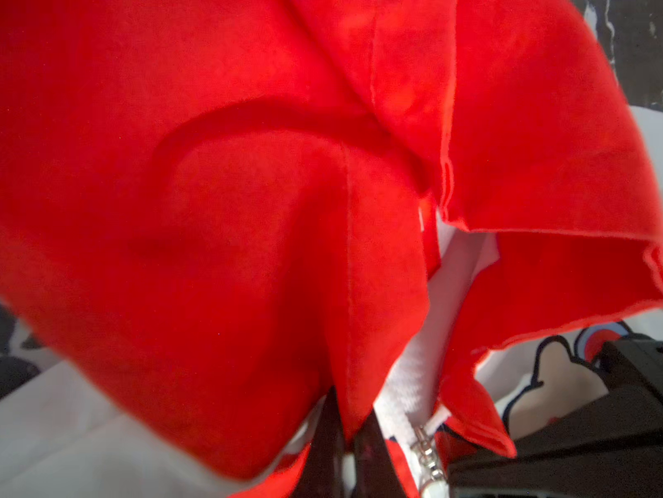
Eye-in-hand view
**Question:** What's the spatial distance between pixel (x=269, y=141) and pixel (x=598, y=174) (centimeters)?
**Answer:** My estimate is 8.8 cm.

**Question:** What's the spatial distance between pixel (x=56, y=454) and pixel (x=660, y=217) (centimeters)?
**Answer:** My estimate is 16.6 cm.

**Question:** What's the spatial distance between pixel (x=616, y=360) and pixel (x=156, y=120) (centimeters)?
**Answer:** My estimate is 20.0 cm.

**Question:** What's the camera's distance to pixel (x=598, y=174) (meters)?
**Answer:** Approximately 0.065 m.

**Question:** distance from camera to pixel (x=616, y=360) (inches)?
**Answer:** 4.7 in or so.

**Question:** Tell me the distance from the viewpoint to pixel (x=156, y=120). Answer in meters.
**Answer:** It's 0.078 m away.

